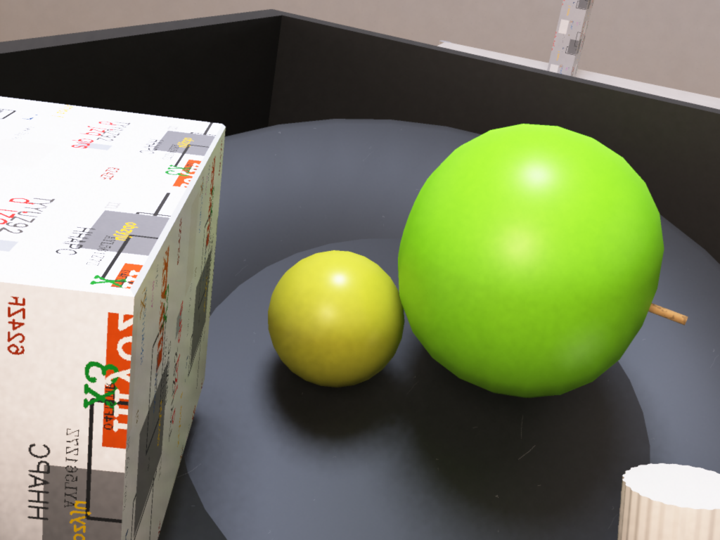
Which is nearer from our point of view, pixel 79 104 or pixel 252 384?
pixel 252 384

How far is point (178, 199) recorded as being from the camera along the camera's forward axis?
0.188 metres

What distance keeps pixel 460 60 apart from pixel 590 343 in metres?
0.209

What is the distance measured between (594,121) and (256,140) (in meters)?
0.150

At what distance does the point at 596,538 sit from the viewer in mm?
272

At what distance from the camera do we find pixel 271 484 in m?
0.270

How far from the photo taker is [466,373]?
267 mm

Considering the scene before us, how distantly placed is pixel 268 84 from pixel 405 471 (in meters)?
0.239

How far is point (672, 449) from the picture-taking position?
294 millimetres

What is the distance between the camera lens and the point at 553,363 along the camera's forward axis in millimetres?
253

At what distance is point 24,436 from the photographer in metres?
0.151

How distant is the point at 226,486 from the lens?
26.8 cm

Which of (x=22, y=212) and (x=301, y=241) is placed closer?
(x=22, y=212)

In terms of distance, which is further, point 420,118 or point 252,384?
point 420,118

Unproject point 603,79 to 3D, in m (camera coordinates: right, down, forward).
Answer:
(0.409, -0.321, 1.657)

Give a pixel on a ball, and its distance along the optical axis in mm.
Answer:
(335, 318), 268 mm

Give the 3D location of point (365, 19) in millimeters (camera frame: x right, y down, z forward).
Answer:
(24, -1001, 3935)

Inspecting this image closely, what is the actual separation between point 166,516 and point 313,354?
2.26 inches
